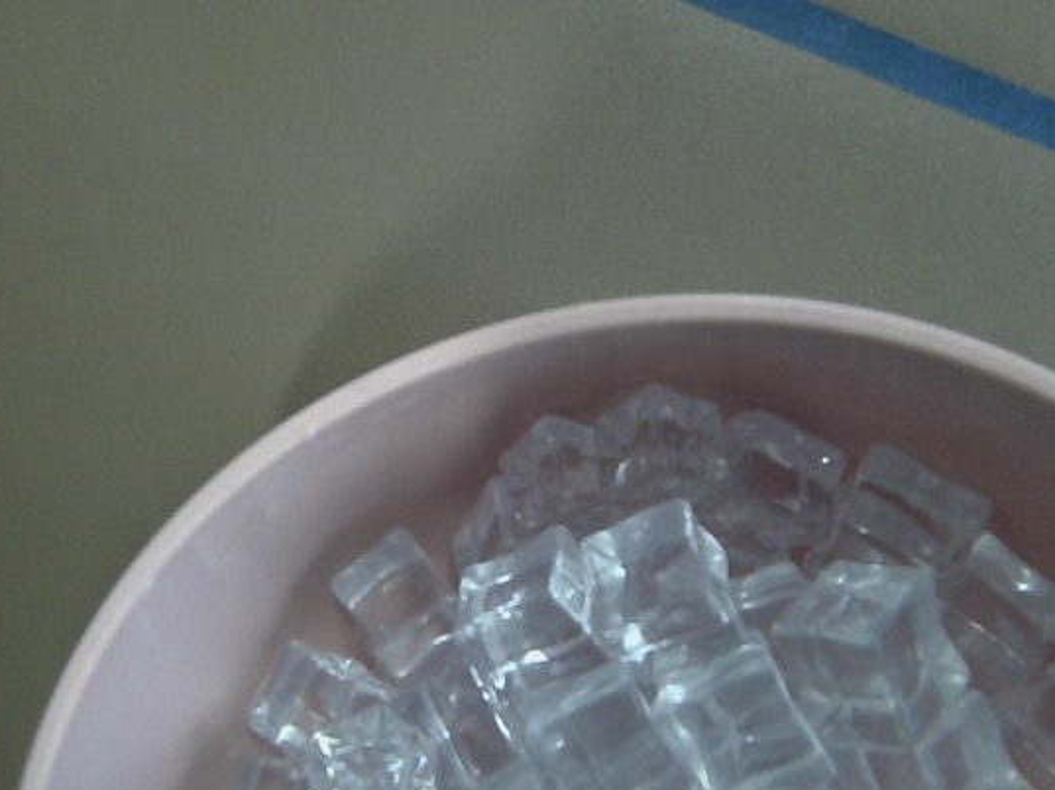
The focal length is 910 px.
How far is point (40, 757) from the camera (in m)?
0.130
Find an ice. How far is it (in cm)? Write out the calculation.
Location: (395, 598)
Opposite edges: (362, 626), (439, 574)
Apparent span = √((439 - 362)² + (626 - 574)²) = 93 px
Real span ≈ 1.9 cm
Distance = focal length × real span / apparent span = 910 × 1.9 / 93 = 18.6 cm
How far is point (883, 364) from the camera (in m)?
0.126
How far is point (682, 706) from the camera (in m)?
0.163
